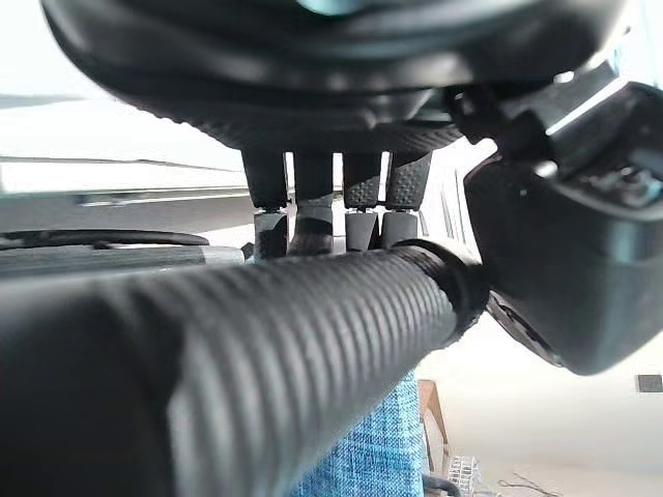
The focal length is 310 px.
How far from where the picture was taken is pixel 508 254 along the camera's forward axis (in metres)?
0.073

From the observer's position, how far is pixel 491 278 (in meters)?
0.082

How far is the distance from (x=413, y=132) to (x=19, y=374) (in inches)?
3.18

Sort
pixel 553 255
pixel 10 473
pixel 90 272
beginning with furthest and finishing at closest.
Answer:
1. pixel 90 272
2. pixel 553 255
3. pixel 10 473

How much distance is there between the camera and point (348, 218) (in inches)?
5.06

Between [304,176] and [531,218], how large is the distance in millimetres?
74

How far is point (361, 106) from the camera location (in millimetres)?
58

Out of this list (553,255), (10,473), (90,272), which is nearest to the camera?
(10,473)

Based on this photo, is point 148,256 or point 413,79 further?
point 148,256

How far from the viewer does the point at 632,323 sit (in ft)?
0.210

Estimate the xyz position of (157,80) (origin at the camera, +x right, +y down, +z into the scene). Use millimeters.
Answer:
(-30, -28, 49)

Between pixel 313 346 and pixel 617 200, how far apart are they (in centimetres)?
5.7

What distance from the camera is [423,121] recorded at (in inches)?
2.75

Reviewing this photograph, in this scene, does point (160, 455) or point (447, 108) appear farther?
point (447, 108)

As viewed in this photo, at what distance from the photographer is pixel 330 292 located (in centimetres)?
6.1

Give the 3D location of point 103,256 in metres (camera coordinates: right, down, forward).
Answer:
(-0.184, -0.003, 0.237)

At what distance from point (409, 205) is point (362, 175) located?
2.3 centimetres

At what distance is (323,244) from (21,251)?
234mm

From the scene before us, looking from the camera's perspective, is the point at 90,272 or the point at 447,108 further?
the point at 90,272

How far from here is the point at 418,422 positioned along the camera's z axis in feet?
0.420

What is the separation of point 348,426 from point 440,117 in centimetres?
6.7

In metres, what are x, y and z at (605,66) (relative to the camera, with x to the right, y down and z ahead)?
(0.044, -0.033, 0.052)

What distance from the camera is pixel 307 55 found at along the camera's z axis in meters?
0.047
